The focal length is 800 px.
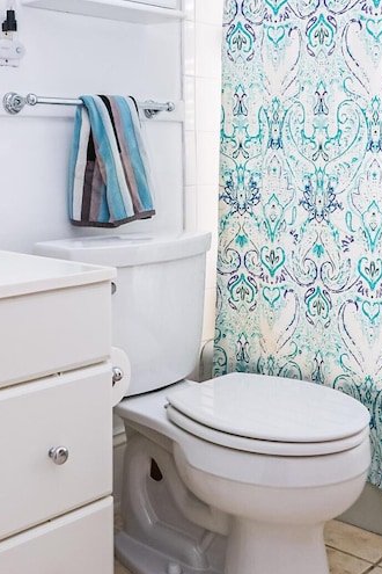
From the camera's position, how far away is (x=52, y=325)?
4.39 feet

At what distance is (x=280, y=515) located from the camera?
1.57 m

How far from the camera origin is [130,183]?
6.24 ft

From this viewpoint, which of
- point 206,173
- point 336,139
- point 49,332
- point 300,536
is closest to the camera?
point 49,332

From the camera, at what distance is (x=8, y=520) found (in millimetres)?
1323

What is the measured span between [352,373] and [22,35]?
1132 mm

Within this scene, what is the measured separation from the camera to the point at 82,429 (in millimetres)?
1429

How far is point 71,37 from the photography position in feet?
6.30

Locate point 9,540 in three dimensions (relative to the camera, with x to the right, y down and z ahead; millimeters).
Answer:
(-302, 421, 1333)

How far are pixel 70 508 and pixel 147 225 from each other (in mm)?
920

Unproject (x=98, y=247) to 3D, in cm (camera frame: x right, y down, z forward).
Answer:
(-20, -9, 172)

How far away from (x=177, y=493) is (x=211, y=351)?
60 centimetres

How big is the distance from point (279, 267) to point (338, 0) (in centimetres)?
67

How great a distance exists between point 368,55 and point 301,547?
1.10 m

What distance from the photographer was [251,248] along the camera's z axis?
215 cm

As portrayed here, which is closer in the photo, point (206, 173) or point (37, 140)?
point (37, 140)

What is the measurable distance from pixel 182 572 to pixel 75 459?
0.57 m

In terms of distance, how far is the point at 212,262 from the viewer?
2.40m

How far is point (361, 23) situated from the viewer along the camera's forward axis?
1889 mm

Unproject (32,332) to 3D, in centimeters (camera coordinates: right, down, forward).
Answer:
(-26, 7, 131)

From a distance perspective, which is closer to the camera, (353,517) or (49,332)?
(49,332)

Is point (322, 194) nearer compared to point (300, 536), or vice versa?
point (300, 536)

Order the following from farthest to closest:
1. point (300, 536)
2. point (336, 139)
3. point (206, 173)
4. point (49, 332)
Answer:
1. point (206, 173)
2. point (336, 139)
3. point (300, 536)
4. point (49, 332)
